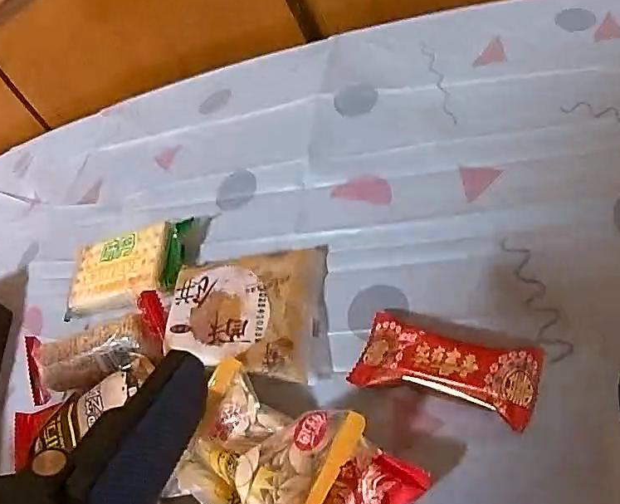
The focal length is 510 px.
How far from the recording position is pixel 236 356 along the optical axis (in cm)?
23.8

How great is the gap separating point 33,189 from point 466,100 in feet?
1.401

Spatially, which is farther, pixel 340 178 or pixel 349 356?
pixel 340 178

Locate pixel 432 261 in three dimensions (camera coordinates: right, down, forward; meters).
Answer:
(0.059, 0.005, 0.245)

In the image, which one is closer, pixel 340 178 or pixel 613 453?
pixel 613 453

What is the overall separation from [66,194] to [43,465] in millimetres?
403

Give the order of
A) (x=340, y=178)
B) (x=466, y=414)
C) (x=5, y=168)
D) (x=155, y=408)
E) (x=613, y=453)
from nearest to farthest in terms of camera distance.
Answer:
(x=155, y=408) < (x=613, y=453) < (x=466, y=414) < (x=340, y=178) < (x=5, y=168)

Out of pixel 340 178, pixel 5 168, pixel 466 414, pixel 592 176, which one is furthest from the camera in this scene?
pixel 5 168

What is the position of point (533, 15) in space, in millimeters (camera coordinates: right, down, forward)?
(156, -171, 314)

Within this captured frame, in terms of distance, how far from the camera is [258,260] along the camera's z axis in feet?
0.876

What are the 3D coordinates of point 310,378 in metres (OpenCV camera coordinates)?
(-0.001, 0.060, 0.238)

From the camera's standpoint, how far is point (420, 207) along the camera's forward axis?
265 mm

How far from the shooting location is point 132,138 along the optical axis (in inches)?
16.90

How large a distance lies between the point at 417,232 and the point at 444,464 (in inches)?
4.65

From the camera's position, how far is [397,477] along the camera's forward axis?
18.3 centimetres

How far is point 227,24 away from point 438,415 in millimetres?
374

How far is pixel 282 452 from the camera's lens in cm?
18.9

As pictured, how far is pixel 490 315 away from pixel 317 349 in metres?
0.083

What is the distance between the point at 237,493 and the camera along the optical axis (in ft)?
0.626

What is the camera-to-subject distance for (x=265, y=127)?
0.354m

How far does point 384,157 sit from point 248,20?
8.61 inches

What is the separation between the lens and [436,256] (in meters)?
0.246
